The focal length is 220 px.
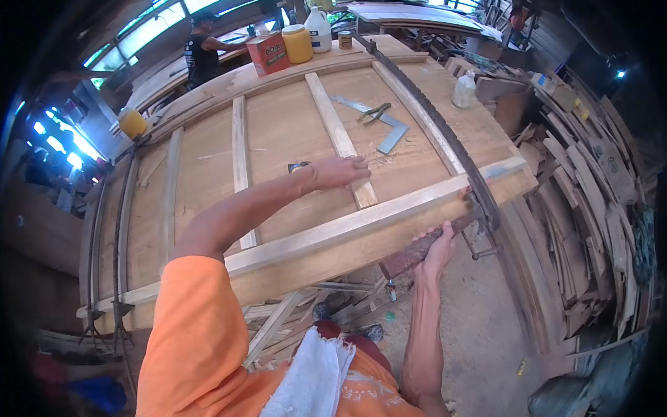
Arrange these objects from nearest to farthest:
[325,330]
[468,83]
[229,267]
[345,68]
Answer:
1. [229,267]
2. [468,83]
3. [345,68]
4. [325,330]

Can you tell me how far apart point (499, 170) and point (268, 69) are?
110.3cm

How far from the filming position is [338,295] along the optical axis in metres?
1.444

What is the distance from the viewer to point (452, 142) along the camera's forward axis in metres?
0.552

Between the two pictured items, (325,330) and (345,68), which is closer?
(345,68)

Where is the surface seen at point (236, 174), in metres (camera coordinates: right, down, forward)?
(-0.271, -0.098, 0.572)

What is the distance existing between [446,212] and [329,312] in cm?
116.7

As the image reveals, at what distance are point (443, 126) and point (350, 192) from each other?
13.86 inches

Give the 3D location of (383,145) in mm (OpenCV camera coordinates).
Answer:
(144, -182, 607)

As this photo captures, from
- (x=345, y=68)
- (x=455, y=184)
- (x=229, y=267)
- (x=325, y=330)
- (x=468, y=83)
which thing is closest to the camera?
(x=229, y=267)

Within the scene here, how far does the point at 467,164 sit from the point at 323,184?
1.301 feet

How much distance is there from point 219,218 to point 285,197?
0.456 feet

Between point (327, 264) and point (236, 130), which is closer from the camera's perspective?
point (327, 264)

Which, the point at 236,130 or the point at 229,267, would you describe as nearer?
the point at 229,267

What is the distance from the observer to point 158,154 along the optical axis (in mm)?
708

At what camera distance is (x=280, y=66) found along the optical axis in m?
0.994

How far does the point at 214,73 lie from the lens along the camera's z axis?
69.40 inches

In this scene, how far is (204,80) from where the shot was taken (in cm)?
162.6

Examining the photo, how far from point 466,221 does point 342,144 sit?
0.378 metres

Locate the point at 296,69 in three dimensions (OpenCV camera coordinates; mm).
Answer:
(-158, -598, 803)

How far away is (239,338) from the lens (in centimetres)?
20.6

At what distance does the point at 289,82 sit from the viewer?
0.803 m

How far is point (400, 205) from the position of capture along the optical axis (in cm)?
49.5
